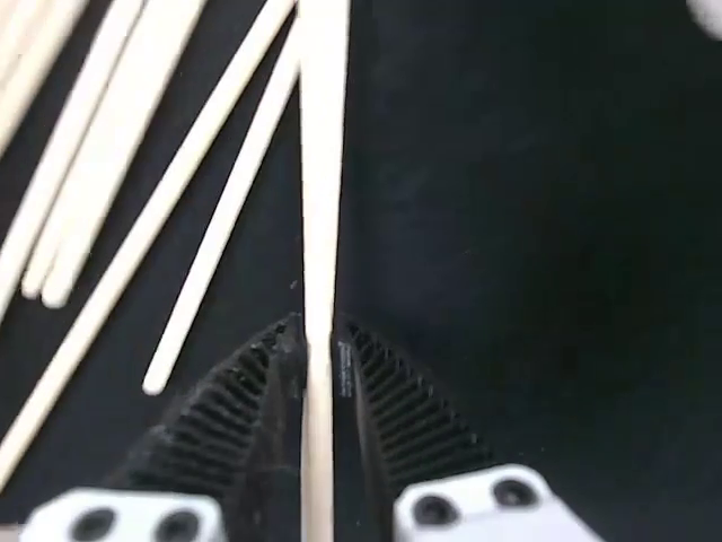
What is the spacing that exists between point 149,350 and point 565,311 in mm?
127

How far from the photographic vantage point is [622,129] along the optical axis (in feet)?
0.504

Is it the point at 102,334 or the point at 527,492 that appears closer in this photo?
the point at 527,492

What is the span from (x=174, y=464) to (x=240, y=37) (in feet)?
0.339

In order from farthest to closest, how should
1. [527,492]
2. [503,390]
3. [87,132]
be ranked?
[503,390]
[87,132]
[527,492]

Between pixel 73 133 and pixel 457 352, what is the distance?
12.4cm

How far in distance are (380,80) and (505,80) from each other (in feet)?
0.119

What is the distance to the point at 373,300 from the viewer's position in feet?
0.504

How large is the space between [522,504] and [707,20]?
0.152 m

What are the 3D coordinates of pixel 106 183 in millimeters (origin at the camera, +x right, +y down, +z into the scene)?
(-65, -21, 135)

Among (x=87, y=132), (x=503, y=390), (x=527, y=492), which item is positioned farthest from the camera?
(x=503, y=390)

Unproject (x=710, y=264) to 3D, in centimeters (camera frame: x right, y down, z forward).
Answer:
(11.6, 0.0, 16.8)

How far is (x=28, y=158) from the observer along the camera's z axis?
0.429 feet

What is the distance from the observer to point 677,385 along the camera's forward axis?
0.580 feet

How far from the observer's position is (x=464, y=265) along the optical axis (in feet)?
0.510

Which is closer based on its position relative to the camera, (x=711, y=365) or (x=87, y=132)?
(x=87, y=132)

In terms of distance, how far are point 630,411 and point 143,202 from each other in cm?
17.0

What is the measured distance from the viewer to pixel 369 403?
0.104 m

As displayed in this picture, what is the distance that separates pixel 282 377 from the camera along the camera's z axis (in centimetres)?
11.3

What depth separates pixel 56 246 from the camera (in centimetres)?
13.6

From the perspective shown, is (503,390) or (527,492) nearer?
(527,492)

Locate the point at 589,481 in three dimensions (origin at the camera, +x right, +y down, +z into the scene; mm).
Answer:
(83, 77, 182)

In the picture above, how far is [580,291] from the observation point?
16.3cm
